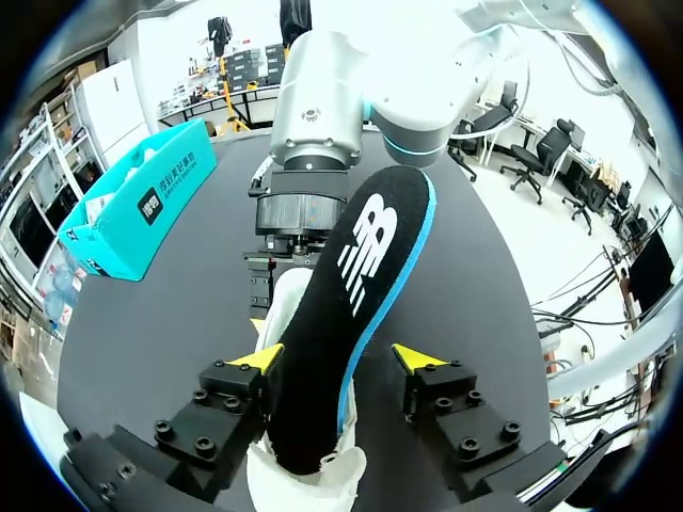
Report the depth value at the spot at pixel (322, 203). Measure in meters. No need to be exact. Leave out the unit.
0.14
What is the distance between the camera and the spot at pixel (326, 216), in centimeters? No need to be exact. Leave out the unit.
14
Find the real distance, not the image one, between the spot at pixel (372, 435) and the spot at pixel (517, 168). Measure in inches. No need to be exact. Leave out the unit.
142
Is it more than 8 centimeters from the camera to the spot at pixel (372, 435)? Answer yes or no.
yes
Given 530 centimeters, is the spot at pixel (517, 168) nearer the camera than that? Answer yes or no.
yes
